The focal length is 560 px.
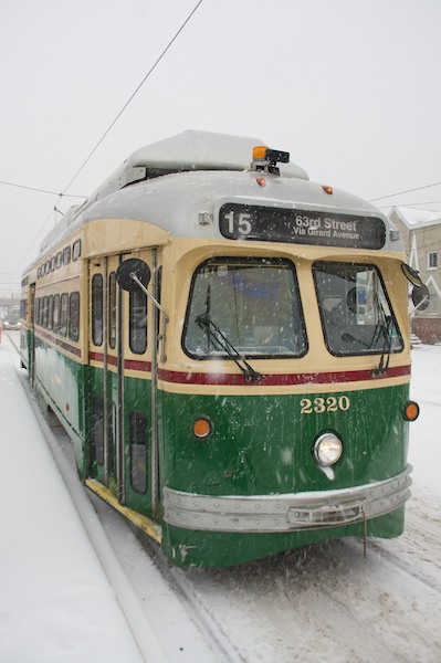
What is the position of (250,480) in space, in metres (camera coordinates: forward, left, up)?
(3.74, -0.20, -0.99)

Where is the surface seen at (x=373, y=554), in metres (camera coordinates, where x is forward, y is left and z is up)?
(4.60, -1.24, -1.81)

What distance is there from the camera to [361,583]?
4.10m

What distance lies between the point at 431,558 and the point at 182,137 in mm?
4368

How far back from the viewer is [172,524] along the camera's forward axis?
12.5 ft

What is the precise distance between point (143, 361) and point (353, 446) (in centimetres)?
164

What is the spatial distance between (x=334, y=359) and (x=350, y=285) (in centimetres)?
68

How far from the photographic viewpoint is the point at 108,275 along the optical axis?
4.86 m

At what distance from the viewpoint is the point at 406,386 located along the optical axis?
14.4 feet

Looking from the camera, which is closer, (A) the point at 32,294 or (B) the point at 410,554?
(B) the point at 410,554

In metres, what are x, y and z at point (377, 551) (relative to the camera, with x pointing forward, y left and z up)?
(4.63, -1.29, -1.81)

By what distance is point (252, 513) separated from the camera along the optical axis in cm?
369

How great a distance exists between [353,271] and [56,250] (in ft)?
14.6

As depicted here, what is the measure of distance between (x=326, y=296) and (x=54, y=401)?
15.6 feet

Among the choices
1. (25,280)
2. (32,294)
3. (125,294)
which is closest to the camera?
(125,294)

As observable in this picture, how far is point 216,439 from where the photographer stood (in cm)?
373

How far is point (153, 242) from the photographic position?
4.02 metres

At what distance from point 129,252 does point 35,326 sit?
701 cm

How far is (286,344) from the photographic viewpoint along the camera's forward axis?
396cm

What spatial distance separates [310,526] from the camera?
3.72 m

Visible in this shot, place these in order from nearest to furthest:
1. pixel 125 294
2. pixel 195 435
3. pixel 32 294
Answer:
pixel 195 435
pixel 125 294
pixel 32 294

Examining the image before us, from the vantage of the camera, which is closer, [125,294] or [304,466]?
[304,466]

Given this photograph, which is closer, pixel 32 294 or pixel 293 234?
pixel 293 234
